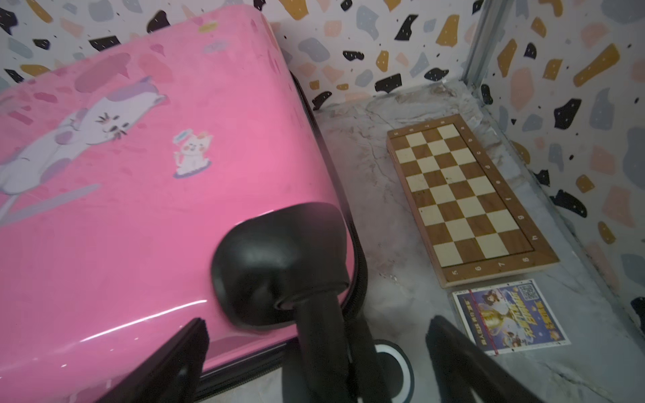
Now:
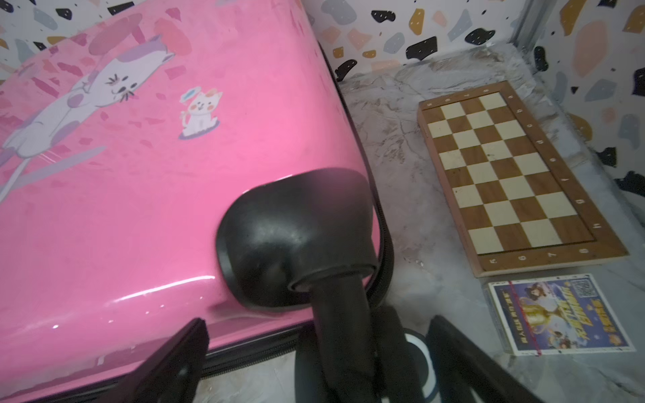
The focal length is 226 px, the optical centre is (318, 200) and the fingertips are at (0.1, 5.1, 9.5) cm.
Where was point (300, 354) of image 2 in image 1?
[286, 367]
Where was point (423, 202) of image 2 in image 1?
[394, 221]
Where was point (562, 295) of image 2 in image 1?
[511, 299]
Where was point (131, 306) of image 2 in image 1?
[133, 332]
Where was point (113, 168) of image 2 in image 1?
[108, 205]
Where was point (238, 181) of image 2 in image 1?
[229, 215]
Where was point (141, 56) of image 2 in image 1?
[131, 97]
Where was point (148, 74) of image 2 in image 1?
[139, 114]
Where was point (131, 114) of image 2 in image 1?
[125, 153]
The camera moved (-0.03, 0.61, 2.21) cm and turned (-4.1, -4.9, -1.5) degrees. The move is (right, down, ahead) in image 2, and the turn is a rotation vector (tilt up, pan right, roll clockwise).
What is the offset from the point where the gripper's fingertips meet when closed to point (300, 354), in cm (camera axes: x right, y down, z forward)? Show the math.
Same point in image 1: (286, 367)
Lens distortion: small, but non-square pixels can throw off triangulation
Estimated depth: about 10.8 cm
Right of the camera: about -0.9 cm
Down from the camera: about 6.9 cm
From the fingertips = (right, down, depth) - fingertips = (-0.9, 6.9, 10.8) - (0.1, 5.1, 9.5) = (-1.0, 1.8, 1.3) cm
Between the fingers? no
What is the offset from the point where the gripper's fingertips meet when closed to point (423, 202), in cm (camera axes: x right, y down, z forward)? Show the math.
Same point in image 1: (394, 221)
Lens distortion: small
Without the rotation = (394, 221) rotated by (4.1, 4.9, 1.5) degrees = (415, 207)
Parallax in x = 415 - 423 = -8 px, too small to triangulate
Estimated depth: about 30.7 cm
Right of the camera: about 14.4 cm
Down from the camera: about 0.2 cm
From the fingertips = (right, down, depth) - fingertips = (14.4, 0.2, 30.7) - (0.1, 5.1, 9.5) = (14.3, -4.9, 21.2) cm
Between the fingers? no
